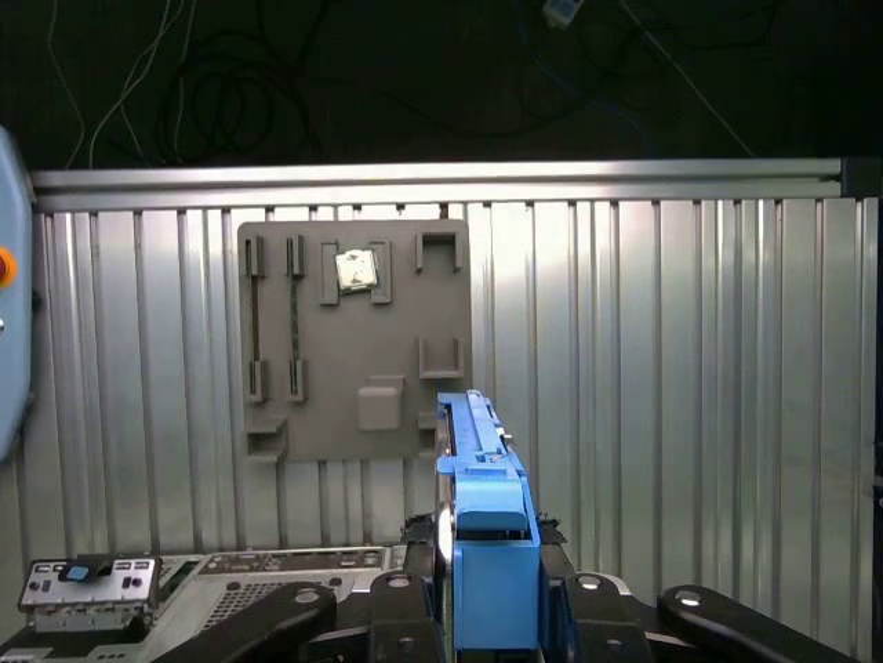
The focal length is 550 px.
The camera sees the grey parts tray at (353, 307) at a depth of 492 millimetres.
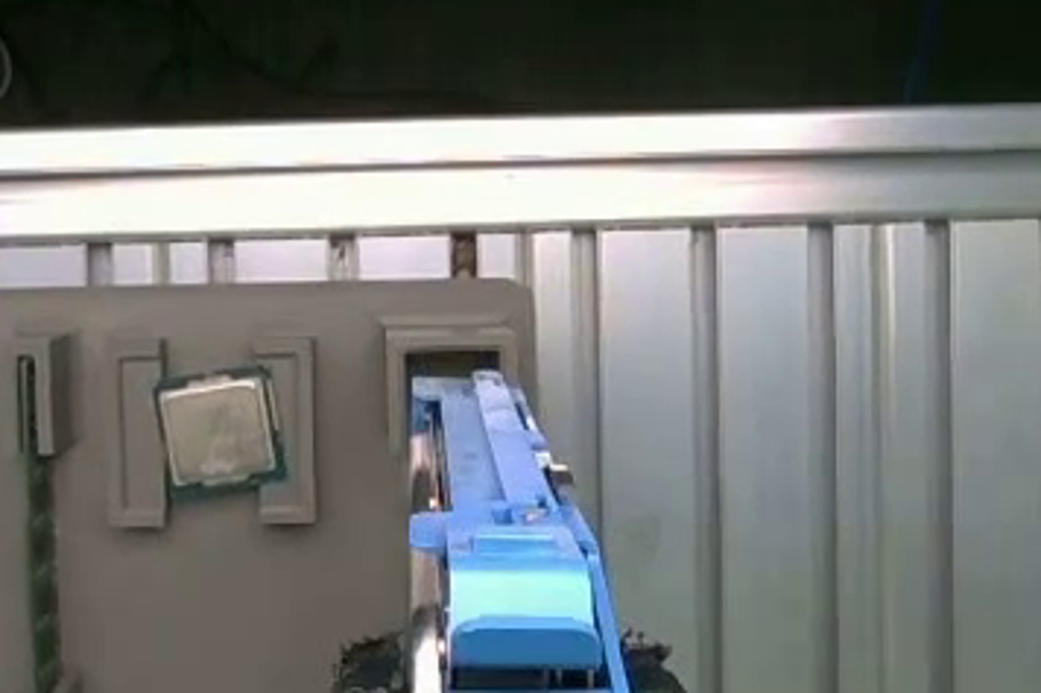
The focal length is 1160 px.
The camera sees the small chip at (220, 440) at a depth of 360 millimetres.
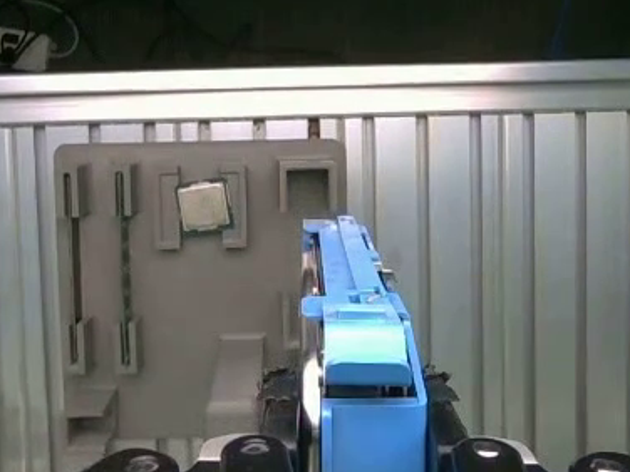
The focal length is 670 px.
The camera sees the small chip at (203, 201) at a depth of 463 millimetres.
